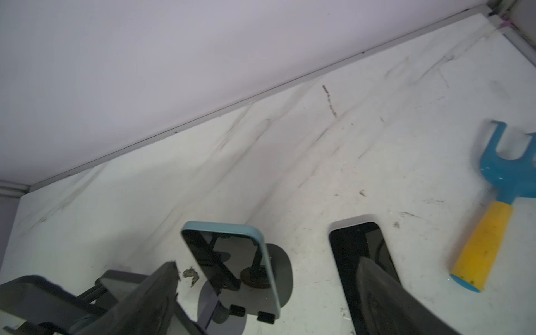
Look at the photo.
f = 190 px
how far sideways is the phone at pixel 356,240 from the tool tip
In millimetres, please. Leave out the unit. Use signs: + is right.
124
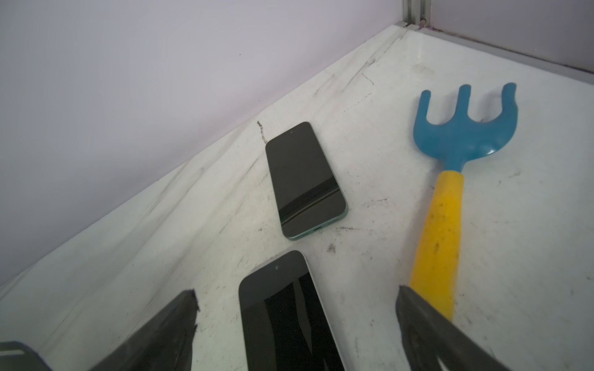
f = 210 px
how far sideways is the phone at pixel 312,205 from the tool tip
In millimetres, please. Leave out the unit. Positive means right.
18
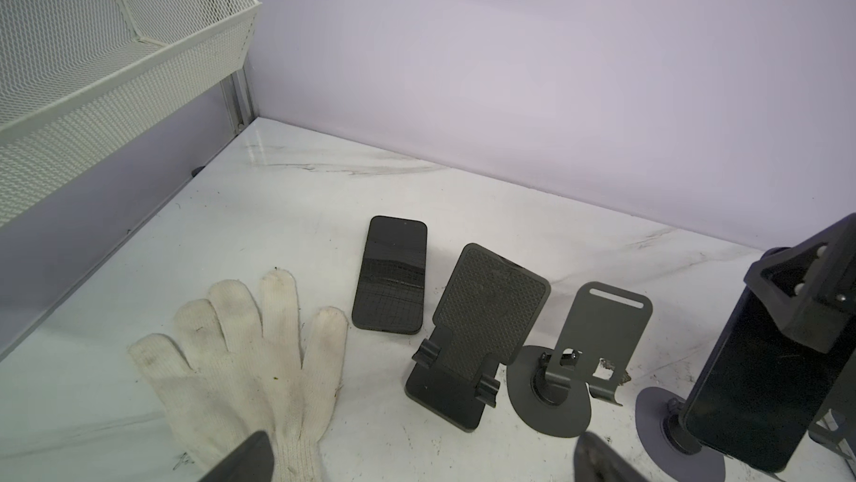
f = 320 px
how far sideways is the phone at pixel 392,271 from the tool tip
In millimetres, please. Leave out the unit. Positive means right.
-41
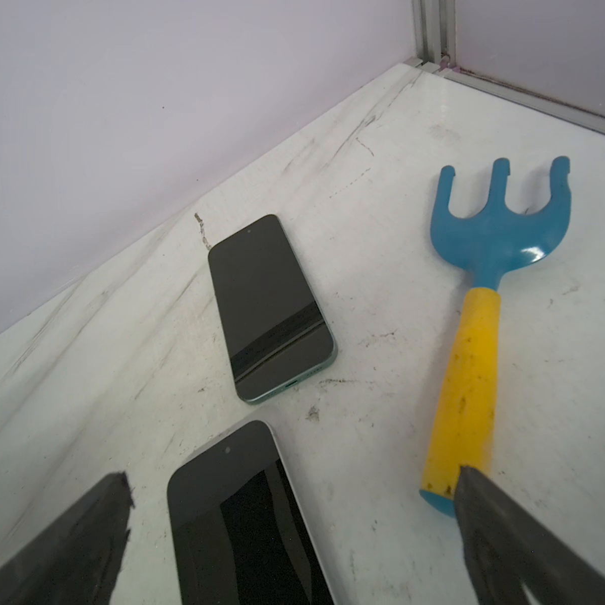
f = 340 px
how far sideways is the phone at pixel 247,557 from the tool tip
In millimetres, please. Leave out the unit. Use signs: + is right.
-20
